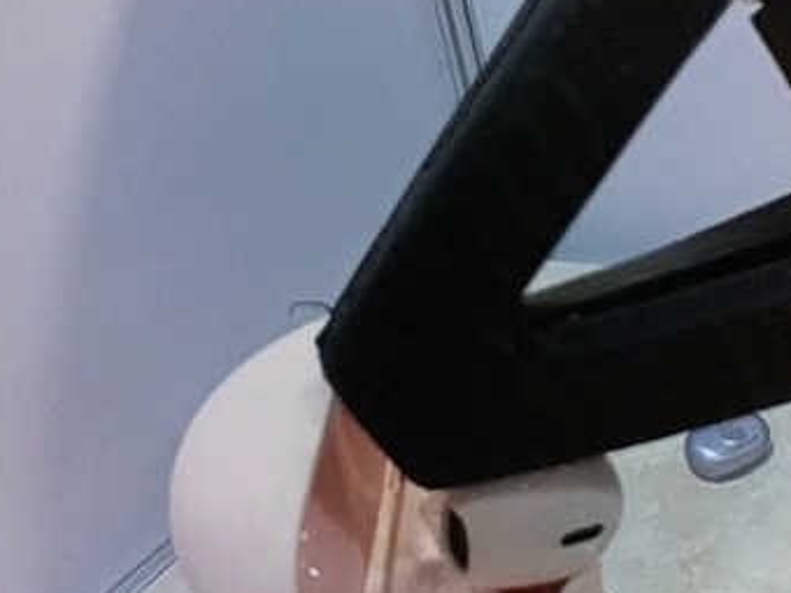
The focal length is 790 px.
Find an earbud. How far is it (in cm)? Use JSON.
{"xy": [529, 529], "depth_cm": 6.3}
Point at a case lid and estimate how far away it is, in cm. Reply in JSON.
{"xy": [287, 489], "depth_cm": 6.1}
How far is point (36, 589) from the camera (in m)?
0.485
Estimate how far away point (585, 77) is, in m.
0.049
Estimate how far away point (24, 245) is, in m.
0.488
